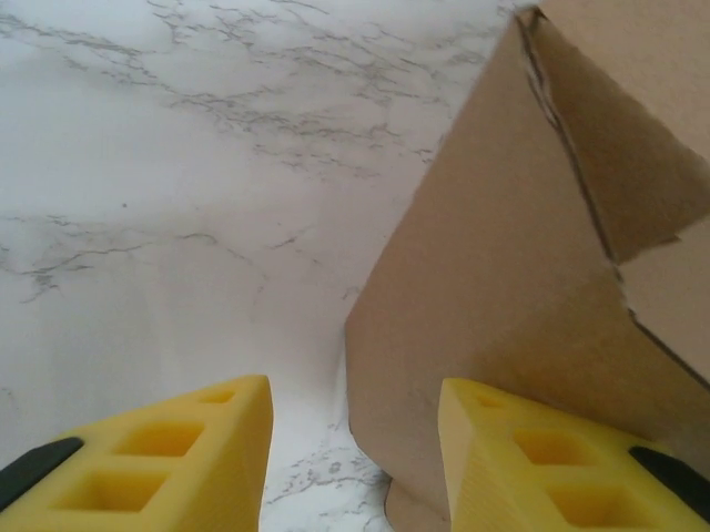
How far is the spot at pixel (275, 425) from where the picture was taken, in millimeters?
The camera is separated from the spot at pixel (275, 425) by 188 mm.
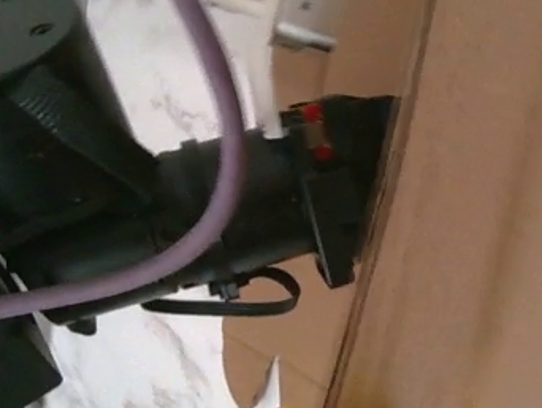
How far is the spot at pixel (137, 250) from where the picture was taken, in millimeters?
The camera is separated from the spot at pixel (137, 250) by 224 mm.
